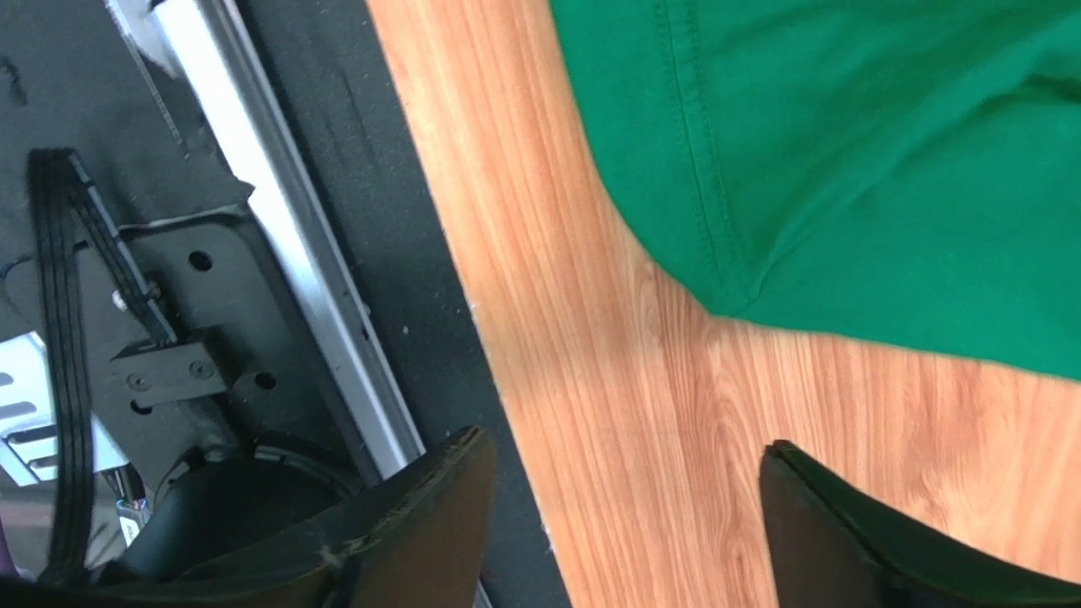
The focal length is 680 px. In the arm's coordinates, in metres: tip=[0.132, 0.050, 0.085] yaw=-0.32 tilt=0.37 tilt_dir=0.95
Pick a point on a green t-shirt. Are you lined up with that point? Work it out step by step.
Green t-shirt: at (980, 180)
Going straight down, the gripper lands at: (600, 307)
Gap right in the image ≈ 0.113 m
Gap up in the image ≈ 0.038 m
Image right, in the arm's axes = (cos(yaw), sin(yaw)) = (cos(-0.32), sin(-0.32)) = (0.949, -0.315)
Image up, in the arm's axes = (-sin(yaw), cos(yaw)) = (0.315, 0.949)
Move = gap right × image right + gap up × image up = 0.113 × (0.949, -0.315) + 0.038 × (0.315, 0.949) = (0.119, 0.000) m
Target = tip + move = (0.132, 0.050) + (0.119, 0.000) = (0.251, 0.050) m
Distance to move = √(0.119² + 0.000²) = 0.119 m
Lined up (within 0.02 m)? 0.119 ≥ 0.02, so no
